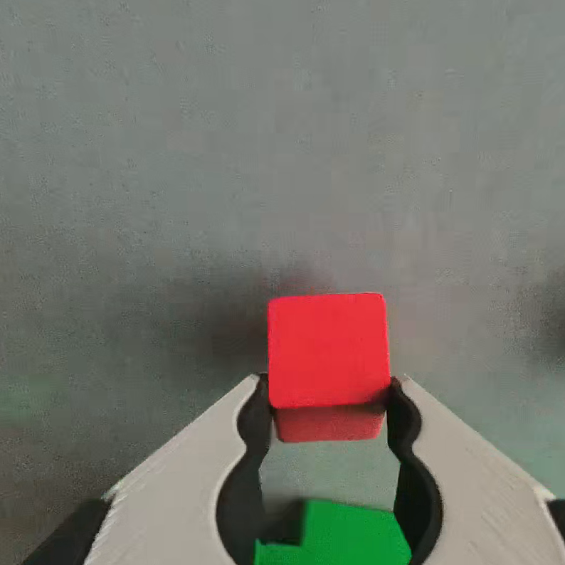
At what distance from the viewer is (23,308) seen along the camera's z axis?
17.6 cm

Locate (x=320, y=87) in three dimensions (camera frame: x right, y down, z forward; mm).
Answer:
(9, -38, 136)

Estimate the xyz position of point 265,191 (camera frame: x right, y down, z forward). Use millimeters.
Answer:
(-3, -19, 149)

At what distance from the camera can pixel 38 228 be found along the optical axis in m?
0.161

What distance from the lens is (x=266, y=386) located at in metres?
0.130

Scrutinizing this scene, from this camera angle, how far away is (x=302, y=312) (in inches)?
5.53

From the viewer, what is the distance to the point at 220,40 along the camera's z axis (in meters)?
0.133

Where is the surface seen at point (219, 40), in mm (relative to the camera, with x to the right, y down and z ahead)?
(-11, -45, 133)

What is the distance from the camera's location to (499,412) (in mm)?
182

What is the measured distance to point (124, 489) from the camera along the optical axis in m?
0.093

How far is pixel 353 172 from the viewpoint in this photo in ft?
0.474

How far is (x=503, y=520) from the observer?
0.080 meters
